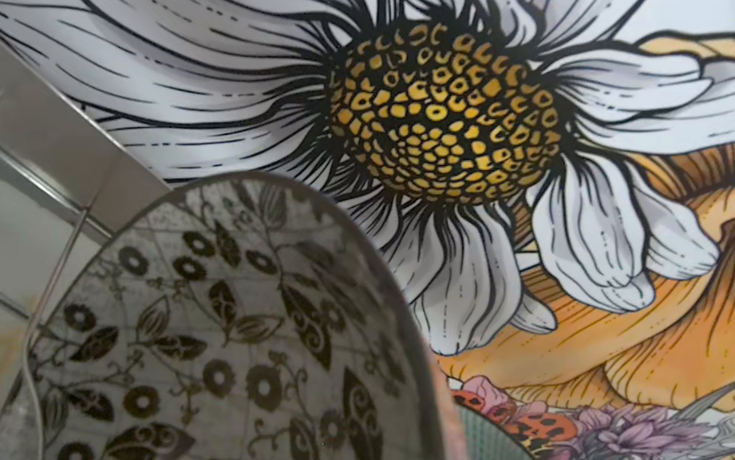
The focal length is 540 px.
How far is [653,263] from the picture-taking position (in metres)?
0.294

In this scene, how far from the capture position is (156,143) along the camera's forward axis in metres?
0.226

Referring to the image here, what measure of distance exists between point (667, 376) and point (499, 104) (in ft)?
0.809

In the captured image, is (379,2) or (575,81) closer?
(379,2)

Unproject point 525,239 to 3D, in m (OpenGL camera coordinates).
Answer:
(0.076, -0.004, -0.277)

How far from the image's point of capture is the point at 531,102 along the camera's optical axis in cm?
22.1

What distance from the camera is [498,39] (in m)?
0.201

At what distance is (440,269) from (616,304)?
104 mm

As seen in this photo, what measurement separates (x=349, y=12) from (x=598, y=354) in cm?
26.3

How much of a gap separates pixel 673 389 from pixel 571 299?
0.133m

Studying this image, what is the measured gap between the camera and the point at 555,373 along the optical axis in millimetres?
370

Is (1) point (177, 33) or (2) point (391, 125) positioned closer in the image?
(1) point (177, 33)

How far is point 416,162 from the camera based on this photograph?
0.240 metres

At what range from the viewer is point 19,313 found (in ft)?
0.543

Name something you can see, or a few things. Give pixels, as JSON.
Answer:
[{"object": "black-and-white leaf bowl", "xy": [219, 362]}]

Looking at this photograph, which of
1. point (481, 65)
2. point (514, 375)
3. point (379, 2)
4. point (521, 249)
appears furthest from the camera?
point (514, 375)

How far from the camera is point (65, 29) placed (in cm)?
18.7

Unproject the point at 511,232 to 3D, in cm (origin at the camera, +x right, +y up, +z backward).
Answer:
(6.9, -0.1, -27.4)
